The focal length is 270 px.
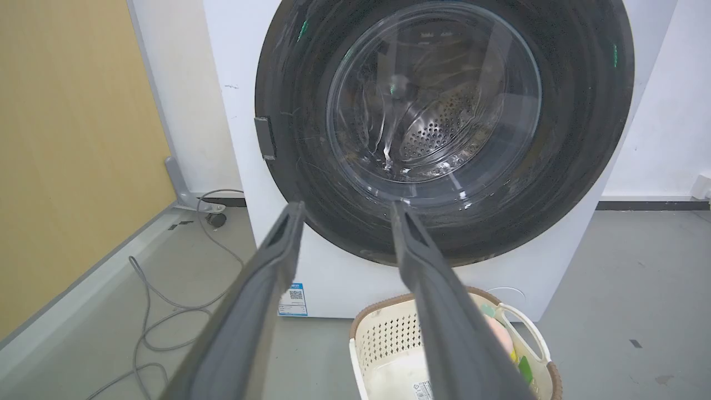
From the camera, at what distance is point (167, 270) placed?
83.4 centimetres

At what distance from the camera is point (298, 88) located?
0.37 meters

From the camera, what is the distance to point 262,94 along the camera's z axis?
364 millimetres

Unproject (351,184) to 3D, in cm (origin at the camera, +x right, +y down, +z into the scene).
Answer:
(-0.2, -1.4, 46.8)

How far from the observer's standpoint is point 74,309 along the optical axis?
0.70 m

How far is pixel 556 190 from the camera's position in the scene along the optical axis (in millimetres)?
386

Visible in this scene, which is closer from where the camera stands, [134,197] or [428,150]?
[428,150]

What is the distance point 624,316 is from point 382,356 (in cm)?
60.4

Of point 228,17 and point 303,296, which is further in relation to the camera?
point 303,296

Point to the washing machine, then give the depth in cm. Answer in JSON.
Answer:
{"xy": [338, 283], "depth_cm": 56.9}

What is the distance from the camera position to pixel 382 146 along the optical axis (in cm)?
47.4

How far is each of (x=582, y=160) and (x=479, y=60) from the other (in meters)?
0.20

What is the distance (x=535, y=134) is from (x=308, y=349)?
60.3 cm

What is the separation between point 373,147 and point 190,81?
798 millimetres

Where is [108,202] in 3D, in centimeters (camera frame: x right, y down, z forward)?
(-71.9, 2.7, 77.8)

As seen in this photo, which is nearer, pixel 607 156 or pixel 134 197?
pixel 607 156

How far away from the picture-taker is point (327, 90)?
398 millimetres

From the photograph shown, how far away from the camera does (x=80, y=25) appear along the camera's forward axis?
0.66m

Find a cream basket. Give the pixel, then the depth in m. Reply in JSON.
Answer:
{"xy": [383, 350], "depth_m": 0.552}
